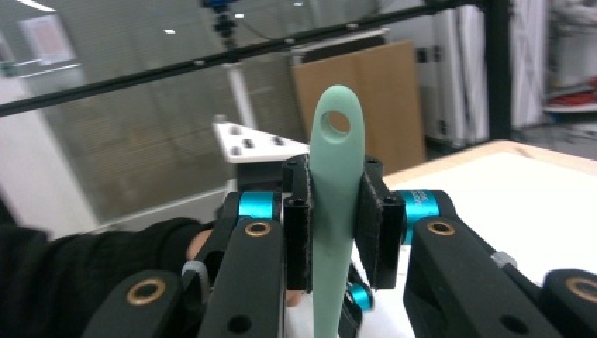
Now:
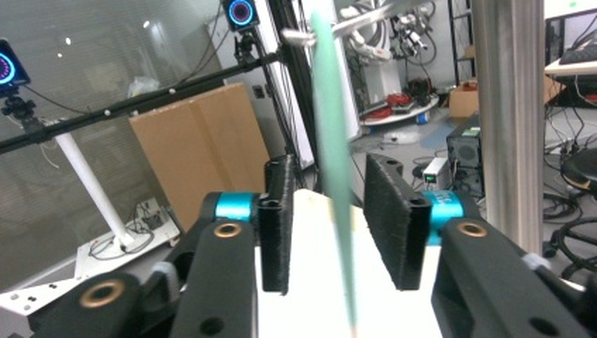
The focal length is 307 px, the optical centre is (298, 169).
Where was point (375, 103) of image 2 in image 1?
[568, 86]
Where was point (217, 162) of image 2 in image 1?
[366, 123]
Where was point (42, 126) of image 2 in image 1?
[236, 47]
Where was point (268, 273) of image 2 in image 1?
on the gripper
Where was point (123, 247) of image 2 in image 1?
hidden
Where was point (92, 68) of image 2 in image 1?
[266, 21]
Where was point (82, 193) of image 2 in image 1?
hidden
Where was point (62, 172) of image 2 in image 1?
[227, 113]
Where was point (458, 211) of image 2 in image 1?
on the gripper
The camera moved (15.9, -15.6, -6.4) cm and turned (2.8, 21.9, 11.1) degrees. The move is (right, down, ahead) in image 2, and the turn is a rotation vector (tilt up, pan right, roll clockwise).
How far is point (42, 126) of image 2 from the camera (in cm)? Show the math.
Same point in image 1: (236, 47)
Lens distortion: small
With the camera's turn undone = (236, 47) rotated by (-2.8, -21.9, -11.1) degrees = (73, 72)
Shift in y = 72 − 126 = -54 px
Pixels from centre = 72 − 169 = -97 px
Depth = (focal length × move down − pixels from centre × move ahead) ÷ shift = (307 × (-15.6) − (-97) × (-6.4)) ÷ (-54) = (-4789.2 − 620.8) ÷ (-54) = -5410 ÷ (-54) = 100.2 cm
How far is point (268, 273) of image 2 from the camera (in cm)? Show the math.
Same point in image 1: it moves with the camera, so can't triangulate
Estimated depth ≈ 8.6 cm
